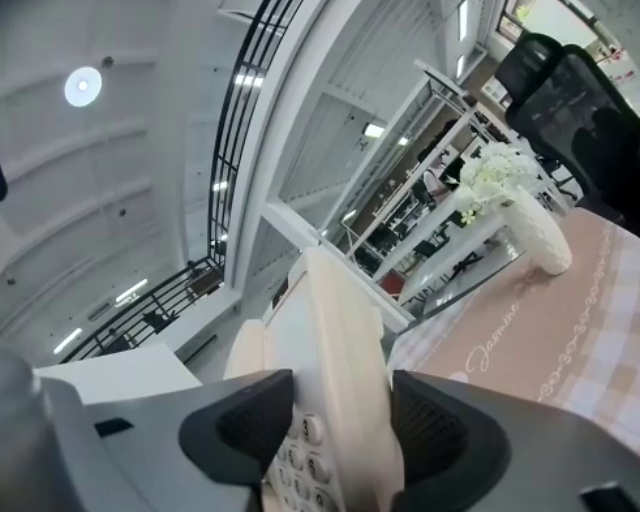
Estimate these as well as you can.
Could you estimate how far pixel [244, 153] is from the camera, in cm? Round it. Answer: Depth: 208 cm.
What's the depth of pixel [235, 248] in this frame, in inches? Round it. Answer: Roughly 124 in.
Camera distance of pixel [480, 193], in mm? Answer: 225 mm from the camera.
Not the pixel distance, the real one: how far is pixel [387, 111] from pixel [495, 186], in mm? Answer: Approximately 3971 mm.
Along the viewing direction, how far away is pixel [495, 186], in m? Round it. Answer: Roughly 0.20 m from the viewpoint.
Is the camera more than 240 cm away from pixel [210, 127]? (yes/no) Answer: Yes.
